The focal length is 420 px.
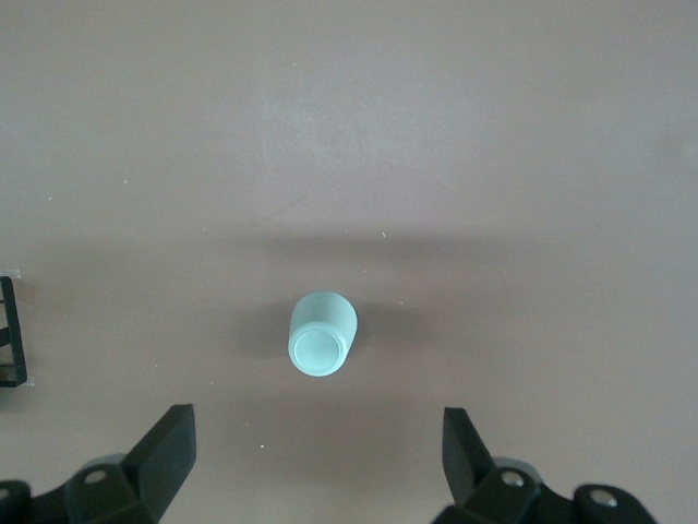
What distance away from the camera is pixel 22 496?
104 millimetres

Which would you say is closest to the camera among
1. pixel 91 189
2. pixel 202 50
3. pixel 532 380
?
pixel 202 50

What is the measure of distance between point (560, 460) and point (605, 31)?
48.6cm

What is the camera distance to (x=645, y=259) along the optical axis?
46.6 centimetres

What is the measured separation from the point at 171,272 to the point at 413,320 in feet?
0.922

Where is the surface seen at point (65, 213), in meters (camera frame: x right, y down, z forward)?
(-0.319, -0.056, 0.467)

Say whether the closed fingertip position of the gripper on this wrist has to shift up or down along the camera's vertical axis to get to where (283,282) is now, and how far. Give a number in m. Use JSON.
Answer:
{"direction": "up", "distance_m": 0.039}

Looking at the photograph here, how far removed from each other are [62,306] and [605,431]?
0.664 m

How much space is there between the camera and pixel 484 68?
43.0 centimetres

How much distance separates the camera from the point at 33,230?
471 mm

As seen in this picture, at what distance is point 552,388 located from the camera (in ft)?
1.634

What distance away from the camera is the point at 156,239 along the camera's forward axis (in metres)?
0.471

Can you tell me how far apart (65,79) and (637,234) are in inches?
25.05

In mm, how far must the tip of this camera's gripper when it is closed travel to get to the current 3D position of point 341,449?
392

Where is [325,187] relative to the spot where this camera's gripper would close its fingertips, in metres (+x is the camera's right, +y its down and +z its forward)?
(-0.018, -0.142, 0.293)

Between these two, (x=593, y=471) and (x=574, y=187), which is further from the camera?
(x=593, y=471)

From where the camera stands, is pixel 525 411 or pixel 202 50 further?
pixel 525 411

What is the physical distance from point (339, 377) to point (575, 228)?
1.031 feet

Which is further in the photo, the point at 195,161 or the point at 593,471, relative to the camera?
the point at 593,471

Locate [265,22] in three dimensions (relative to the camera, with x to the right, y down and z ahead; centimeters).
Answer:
(-8.8, -24.5, 42.6)

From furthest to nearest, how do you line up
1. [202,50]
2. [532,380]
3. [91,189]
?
[532,380], [91,189], [202,50]

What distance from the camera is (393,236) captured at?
466 mm

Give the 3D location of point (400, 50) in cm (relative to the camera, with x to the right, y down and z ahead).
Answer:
(5.0, -21.7, 42.9)

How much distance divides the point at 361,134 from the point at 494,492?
0.395 m

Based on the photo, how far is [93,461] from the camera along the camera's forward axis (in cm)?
52.5

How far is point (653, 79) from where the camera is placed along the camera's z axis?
0.430 meters

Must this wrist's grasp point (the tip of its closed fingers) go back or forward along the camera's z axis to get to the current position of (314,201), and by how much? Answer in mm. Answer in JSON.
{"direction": "forward", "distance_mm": 296}
